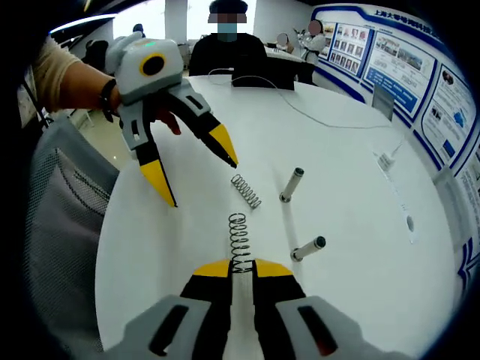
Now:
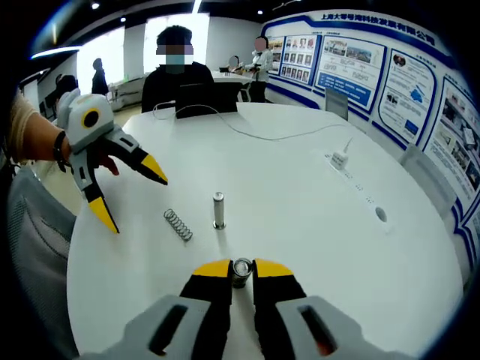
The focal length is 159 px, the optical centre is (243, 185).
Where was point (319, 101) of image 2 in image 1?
[365, 95]
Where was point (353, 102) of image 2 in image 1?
[399, 105]
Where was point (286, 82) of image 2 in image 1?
[334, 68]
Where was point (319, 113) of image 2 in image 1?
[368, 109]
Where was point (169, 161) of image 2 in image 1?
[231, 127]
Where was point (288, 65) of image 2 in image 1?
[338, 52]
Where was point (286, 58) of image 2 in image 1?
[336, 44]
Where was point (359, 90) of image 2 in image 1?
[406, 95]
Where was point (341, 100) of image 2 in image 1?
[388, 100]
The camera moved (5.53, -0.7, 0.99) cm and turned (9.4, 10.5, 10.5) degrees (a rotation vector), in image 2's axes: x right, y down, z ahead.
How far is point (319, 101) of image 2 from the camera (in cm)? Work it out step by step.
Same point in image 1: (365, 95)
Lens distortion: too large to triangulate
Depth by eye ≈ 216.4 cm
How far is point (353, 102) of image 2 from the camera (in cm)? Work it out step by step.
Same point in image 1: (399, 105)
Lens distortion: too large to triangulate
Depth by eye ≈ 155.8 cm
